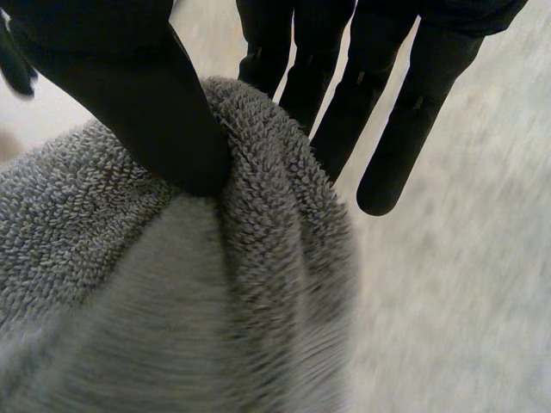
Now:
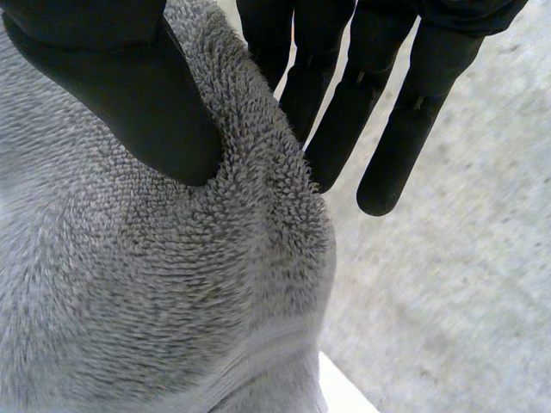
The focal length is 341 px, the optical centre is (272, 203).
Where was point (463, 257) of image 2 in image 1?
[470, 359]
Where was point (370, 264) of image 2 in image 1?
[368, 371]
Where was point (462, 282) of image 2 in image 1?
[474, 390]
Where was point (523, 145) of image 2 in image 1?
[510, 232]
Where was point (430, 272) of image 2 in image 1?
[435, 378]
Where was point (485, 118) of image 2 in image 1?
[467, 205]
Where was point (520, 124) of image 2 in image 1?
[503, 210]
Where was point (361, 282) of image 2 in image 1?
[360, 393]
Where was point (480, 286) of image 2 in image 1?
[496, 393]
